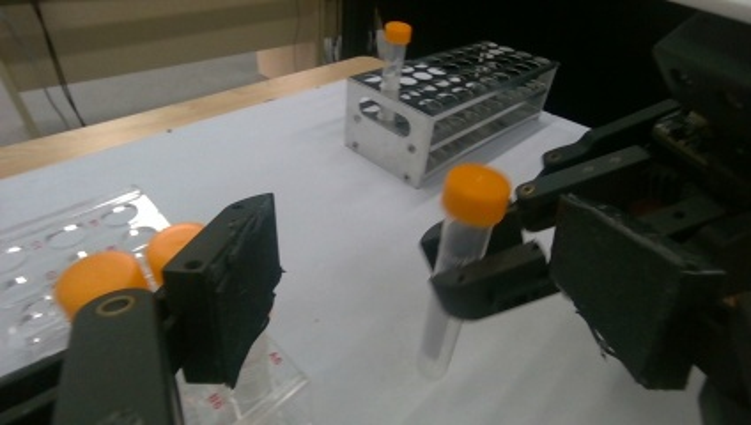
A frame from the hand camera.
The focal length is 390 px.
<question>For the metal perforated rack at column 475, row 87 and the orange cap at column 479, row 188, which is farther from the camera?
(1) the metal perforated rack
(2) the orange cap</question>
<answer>1</answer>
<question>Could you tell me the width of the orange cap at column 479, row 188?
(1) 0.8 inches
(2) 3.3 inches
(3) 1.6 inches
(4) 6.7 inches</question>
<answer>1</answer>
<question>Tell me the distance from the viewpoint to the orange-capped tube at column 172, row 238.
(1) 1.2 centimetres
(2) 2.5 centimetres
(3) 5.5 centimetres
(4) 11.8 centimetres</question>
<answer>4</answer>
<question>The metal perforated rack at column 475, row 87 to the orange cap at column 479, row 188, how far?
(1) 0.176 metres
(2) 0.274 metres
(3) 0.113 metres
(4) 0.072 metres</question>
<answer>2</answer>
